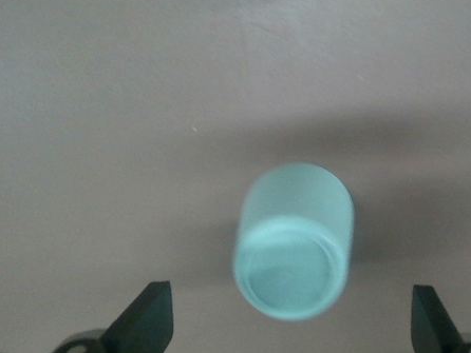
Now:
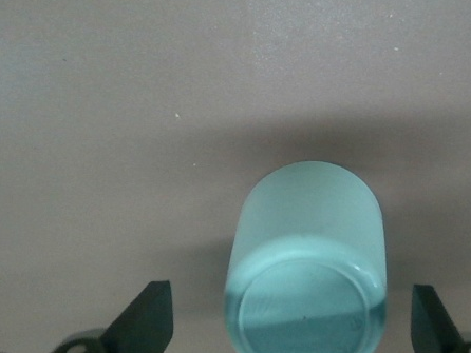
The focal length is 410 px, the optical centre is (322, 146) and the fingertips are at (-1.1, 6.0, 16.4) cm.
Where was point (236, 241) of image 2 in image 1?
[240, 220]
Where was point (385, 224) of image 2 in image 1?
[357, 208]
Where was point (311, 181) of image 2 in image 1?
[295, 177]
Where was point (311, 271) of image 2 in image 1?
[294, 241]
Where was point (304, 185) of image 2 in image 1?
[291, 181]
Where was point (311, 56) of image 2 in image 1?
[296, 83]
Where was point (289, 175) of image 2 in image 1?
[280, 173]
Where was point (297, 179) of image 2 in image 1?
[285, 176]
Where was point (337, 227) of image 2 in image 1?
[312, 210]
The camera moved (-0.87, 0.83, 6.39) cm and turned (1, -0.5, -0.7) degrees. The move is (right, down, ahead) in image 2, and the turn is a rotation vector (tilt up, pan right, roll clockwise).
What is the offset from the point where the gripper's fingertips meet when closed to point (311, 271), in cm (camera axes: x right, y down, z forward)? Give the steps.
Match in image 1: (294, 241)
Lens distortion: small
With the camera's turn undone = (294, 241) rotated by (-1, 0.5, 0.7) degrees = (296, 248)
Disparity in y = 248 - 271 = -23 px
Pixels from centre = 248 - 146 = 102 px
Depth = (focal length * move down - pixels from centre * move ahead) / disparity = (410 * 0.83 - 102 * 6.39) / (-23) = (340.3 - 651.78) / (-23) = -311.48 / (-23) = 13.5 cm
Right of the camera = (x - centre x) * depth / focal length = (311 - 322) * 13.5 / 410 = -0.4 cm
Down from the camera = (y - centre y) * depth / focal length = (271 - 146) * 13.5 / 410 = 4.1 cm
From the fingertips = (right, down, depth) - fingertips = (-0.4, 4.1, 13.5) - (-1.1, 6.0, 16.4) = (0.7, -1.9, -2.9) cm
Would the fingertips close on that exact spot? no
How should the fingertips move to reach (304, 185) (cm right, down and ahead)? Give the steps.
Match in image 1: (291, 181)
Lens distortion: small
With the camera's turn undone = (291, 181) rotated by (-1, 0.5, 0.7) degrees = (294, 188)
Disparity in x = 294 - 304 = -10 px
Pixels from centre = 294 - 322 = -28 px
Depth = (focal length * move right - pixels from centre * move ahead) / disparity = (410 * (-0.87) - (-28) * 6.39) / (-10) = (-356.7 - (-178.92)) / (-10) = -177.78 / (-10) = 17.8 cm
Right of the camera = (x - centre x) * depth / focal length = (304 - 322) * 17.8 / 410 = -0.8 cm
Down from the camera = (y - centre y) * depth / focal length = (185 - 146) * 17.8 / 410 = 1.7 cm
From the fingertips = (right, down, depth) - fingertips = (-0.8, 1.7, 17.8) - (-1.1, 6.0, 16.4) = (0.3, -4.3, 1.4) cm
Would the fingertips close on that exact spot? no
